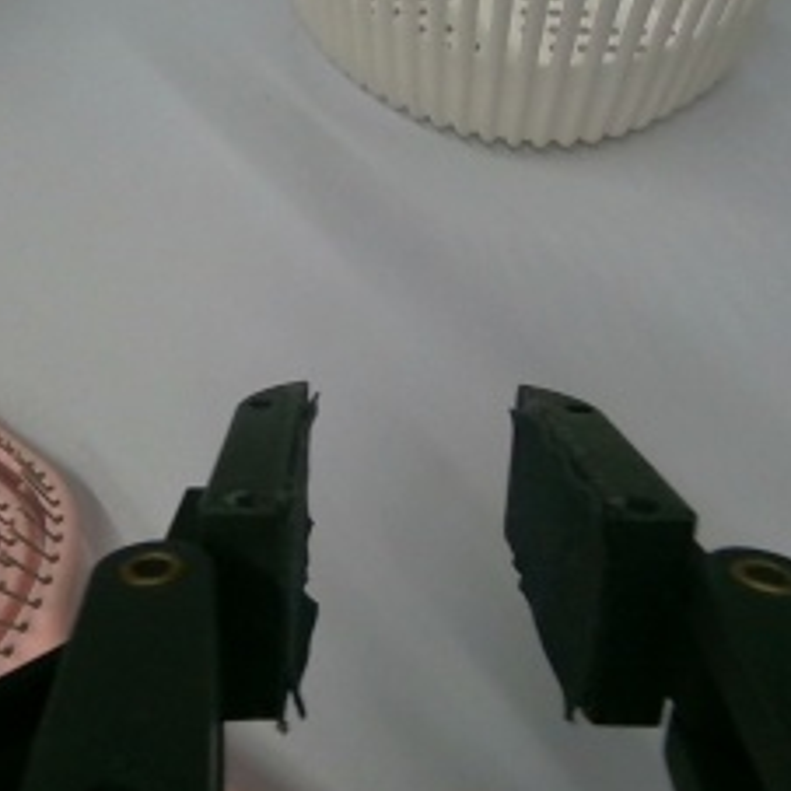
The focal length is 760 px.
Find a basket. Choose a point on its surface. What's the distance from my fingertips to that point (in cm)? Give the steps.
Where the fingertips would meet: at (395, 432), depth ~ 11.2 cm
Basket: at (540, 57), depth ~ 18.8 cm
Forward = object depth - fingertip depth = 18.8 - 11.2 = 7.6 cm
Right of the fingertips ~ 4.2 cm
Down from the fingertips ~ -8.8 cm
Distance = sqrt(forward**2 + right**2 + down**2) = sqrt(7.6**2 + 4.2**2 + (-8.8)**2) = 12.4 cm
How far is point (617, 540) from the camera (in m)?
0.07
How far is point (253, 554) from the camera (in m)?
0.07
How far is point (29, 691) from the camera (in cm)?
6.4
